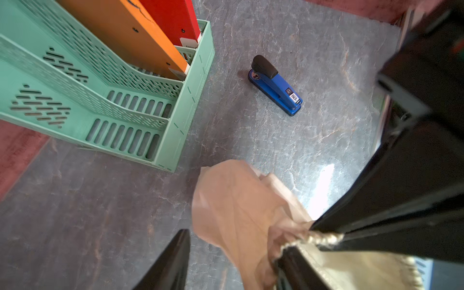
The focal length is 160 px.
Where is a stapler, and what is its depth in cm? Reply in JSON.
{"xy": [264, 76], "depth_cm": 38.2}
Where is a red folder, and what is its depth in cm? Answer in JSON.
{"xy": [173, 13], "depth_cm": 30.2}
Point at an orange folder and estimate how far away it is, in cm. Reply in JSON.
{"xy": [119, 21], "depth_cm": 22.0}
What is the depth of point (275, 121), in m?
0.392
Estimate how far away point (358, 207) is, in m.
0.077
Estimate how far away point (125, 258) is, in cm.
32.5
